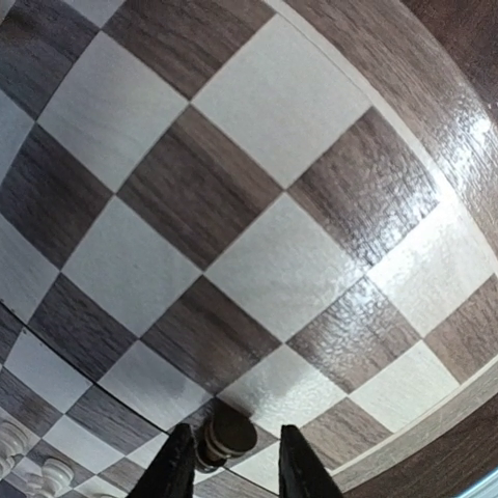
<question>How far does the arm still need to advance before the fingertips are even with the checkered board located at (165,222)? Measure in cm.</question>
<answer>1.9</answer>
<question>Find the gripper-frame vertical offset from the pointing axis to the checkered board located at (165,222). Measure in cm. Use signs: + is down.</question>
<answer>-6.0</answer>
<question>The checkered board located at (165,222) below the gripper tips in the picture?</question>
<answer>No</answer>
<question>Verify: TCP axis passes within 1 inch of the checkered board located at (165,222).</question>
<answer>No</answer>
